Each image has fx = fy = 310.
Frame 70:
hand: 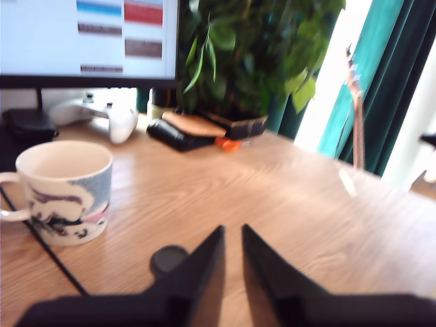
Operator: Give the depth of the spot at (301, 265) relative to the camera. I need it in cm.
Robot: roughly 33.4 cm
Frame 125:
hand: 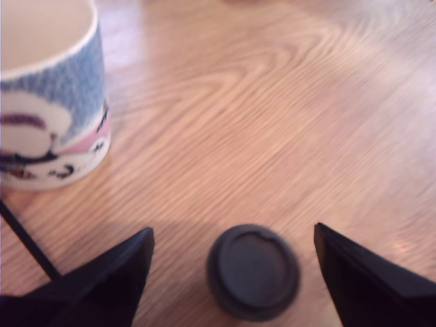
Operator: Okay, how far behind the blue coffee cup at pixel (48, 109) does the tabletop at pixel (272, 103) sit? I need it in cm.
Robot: roughly 11.4 cm
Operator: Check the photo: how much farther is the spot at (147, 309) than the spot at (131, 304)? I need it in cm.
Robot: roughly 3.1 cm
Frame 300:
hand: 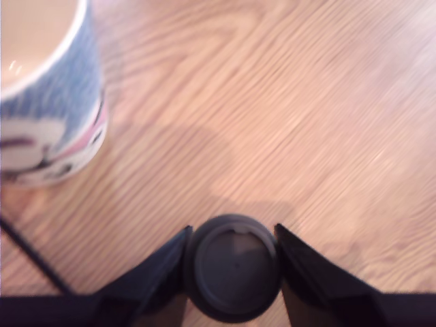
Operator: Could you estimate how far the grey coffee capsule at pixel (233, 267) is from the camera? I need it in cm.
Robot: roughly 9.8 cm
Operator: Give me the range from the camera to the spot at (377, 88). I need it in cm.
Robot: roughly 20.8 cm
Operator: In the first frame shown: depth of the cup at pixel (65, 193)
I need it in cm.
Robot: roughly 27.7 cm
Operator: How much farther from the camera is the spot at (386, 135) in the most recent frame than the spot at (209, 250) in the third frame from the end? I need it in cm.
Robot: 9.2 cm
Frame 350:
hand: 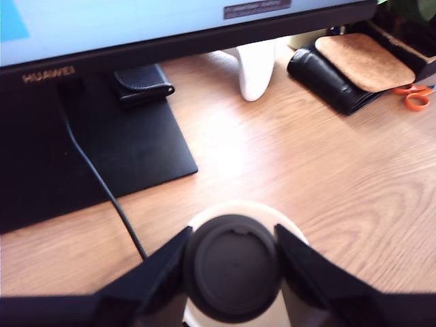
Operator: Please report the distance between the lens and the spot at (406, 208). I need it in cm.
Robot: roughly 29.6 cm
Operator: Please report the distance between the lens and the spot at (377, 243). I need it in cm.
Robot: roughly 27.4 cm
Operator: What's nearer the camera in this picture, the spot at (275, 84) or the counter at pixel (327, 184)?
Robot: the counter at pixel (327, 184)
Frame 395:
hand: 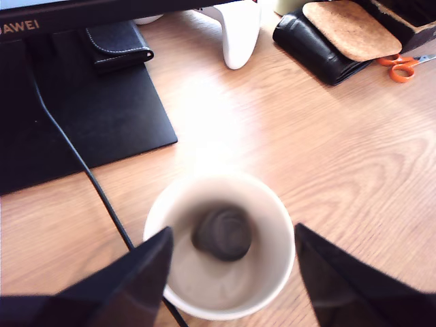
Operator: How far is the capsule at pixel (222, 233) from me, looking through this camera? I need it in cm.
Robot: roughly 21.3 cm
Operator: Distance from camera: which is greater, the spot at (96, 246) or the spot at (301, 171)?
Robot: the spot at (301, 171)
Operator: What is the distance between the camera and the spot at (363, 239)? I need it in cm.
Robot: roughly 26.3 cm
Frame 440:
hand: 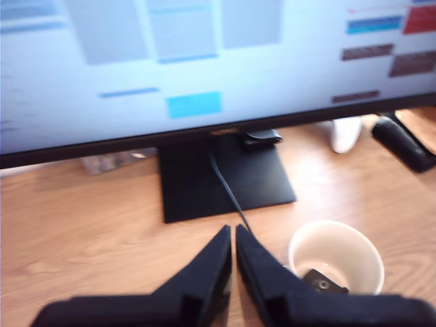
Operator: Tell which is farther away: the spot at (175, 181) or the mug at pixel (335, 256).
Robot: the spot at (175, 181)
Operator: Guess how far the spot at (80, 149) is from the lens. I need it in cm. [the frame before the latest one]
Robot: roughly 27.6 cm
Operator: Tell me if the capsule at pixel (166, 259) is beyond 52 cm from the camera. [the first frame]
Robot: no
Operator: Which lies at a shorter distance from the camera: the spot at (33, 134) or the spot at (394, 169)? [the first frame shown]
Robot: the spot at (33, 134)
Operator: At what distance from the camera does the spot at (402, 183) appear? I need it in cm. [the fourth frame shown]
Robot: roughly 31.2 cm
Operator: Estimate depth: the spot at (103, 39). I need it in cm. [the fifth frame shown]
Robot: roughly 32.0 cm
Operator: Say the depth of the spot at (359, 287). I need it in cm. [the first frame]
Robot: roughly 32.0 cm
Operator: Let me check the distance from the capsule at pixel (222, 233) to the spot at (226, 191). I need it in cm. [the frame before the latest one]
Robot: roughly 3.2 cm
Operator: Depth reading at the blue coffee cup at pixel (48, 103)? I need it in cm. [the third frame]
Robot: roughly 9.5 cm
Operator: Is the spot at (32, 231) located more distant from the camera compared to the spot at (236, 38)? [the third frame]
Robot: no
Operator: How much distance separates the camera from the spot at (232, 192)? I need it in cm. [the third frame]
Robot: roughly 16.8 cm
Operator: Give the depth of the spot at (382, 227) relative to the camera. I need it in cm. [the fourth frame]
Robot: roughly 28.3 cm
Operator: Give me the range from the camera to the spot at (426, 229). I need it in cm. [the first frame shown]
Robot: roughly 44.2 cm
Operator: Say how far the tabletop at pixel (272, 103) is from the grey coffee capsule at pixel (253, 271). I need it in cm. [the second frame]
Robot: roughly 13.6 cm
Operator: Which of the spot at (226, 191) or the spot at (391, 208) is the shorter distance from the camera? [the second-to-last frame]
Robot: the spot at (226, 191)
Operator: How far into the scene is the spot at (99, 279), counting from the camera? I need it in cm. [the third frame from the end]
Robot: roughly 24.3 cm
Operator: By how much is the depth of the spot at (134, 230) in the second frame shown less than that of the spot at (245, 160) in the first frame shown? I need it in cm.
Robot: 39.7 cm
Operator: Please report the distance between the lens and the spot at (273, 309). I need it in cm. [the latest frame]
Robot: roughly 6.6 cm
